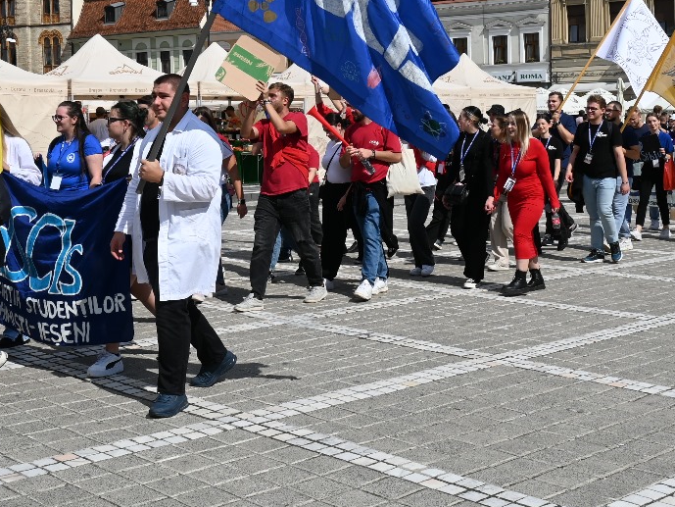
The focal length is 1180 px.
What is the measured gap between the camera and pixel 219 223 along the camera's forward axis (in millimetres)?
6637

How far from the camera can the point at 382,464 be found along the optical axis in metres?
5.56

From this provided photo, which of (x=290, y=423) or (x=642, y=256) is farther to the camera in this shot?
(x=642, y=256)

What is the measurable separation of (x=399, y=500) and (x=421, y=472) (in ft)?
1.30

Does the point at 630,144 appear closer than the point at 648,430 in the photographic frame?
No

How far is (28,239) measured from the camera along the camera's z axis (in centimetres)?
778

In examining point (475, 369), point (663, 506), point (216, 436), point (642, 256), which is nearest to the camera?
point (663, 506)

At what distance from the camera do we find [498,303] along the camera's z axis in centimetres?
1035

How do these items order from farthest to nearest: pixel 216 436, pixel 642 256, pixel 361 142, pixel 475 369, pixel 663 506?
pixel 642 256 → pixel 361 142 → pixel 475 369 → pixel 216 436 → pixel 663 506

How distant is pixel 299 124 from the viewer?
32.9 feet

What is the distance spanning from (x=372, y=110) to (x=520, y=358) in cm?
238

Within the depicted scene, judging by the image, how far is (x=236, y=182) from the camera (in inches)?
652

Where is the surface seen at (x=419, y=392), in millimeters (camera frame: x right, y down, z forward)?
(480, 806, 6977)

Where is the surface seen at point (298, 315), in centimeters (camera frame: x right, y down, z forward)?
(-32, 50, 978)

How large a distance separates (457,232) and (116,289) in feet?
18.2

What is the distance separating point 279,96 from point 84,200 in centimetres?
274

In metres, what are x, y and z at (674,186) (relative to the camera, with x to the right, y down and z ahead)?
(4.54, -0.91, 15.88)

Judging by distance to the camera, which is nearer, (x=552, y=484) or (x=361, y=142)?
(x=552, y=484)

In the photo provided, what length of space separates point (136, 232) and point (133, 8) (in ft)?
228

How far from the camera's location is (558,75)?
54903mm

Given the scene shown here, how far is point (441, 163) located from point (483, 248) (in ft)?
6.80

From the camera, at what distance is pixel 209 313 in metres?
9.94

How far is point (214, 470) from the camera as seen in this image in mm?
5488
